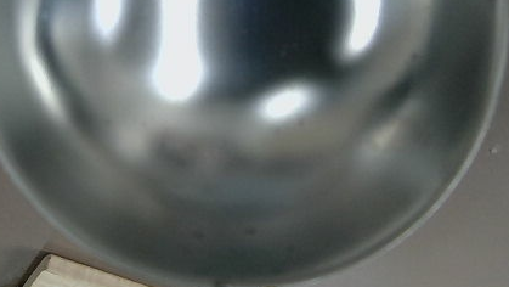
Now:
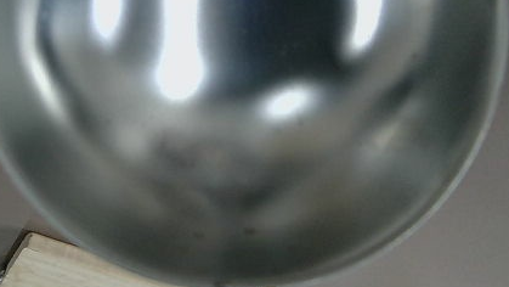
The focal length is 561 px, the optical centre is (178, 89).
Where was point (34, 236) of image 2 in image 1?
[53, 258]
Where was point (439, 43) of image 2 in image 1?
moved
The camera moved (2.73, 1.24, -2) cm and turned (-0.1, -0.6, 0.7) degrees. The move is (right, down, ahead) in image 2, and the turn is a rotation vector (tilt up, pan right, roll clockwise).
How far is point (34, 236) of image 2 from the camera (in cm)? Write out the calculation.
Same point in image 1: (53, 258)
Lens distortion: small
Corrected for the turn = (53, 258) rotated by (0.1, 0.6, -0.7) degrees = (61, 258)
Disparity in x = 61 − 34 = 27 px
Pixels from centre = 61 − 178 = -117 px
Depth = (focal length × move right − pixels from centre × move ahead) / disparity = (561 × 2.73 − (-117) × (-2)) / 27 = (1531.53 − 234) / 27 = 1297.53 / 27 = 48.1 cm
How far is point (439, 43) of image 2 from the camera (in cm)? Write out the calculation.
Same point in image 1: it moved, so can't triangulate
Depth by eye ≈ 14.1 cm
